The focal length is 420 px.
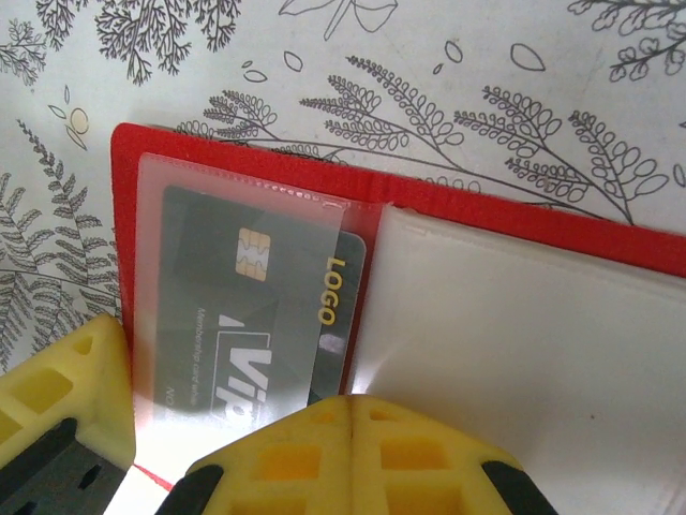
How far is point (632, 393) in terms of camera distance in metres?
0.075

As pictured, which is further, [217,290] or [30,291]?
[30,291]

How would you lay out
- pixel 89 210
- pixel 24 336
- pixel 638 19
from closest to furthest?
pixel 638 19
pixel 89 210
pixel 24 336

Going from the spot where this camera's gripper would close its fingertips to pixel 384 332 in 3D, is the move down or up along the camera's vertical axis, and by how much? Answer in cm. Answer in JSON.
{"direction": "up", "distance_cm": 1.9}

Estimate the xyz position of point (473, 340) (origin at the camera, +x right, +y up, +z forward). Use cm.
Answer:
(2.6, -1.7, 8.5)

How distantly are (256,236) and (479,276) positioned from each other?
5.1 cm

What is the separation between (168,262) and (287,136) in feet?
0.156

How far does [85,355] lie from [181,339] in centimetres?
2.3

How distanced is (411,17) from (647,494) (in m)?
0.101

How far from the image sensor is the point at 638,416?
76 millimetres

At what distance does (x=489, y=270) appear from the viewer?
0.265ft

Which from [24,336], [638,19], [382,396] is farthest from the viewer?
[24,336]

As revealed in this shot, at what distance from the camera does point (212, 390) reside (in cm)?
11.6

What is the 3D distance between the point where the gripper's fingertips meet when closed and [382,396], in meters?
0.008

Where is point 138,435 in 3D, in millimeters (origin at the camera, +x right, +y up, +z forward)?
(-67, -57, 134)

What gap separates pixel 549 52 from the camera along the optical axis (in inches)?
2.86

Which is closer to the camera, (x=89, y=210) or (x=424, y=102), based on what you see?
(x=424, y=102)

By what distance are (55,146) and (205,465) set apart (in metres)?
0.113

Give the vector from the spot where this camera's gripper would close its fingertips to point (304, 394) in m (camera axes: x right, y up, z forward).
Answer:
(-0.011, 0.001, 0.011)

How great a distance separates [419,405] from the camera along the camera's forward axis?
9.3 cm

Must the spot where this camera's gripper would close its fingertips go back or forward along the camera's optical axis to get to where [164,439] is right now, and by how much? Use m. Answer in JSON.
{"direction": "forward", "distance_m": 0.037}

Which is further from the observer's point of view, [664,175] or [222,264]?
[222,264]

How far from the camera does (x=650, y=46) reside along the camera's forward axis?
2.65 inches

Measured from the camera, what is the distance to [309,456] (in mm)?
72

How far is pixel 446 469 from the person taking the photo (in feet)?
0.209

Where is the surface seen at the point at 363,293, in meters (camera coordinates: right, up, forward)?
(0.004, -0.008, 0.091)

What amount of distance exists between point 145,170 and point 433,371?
8.7 cm
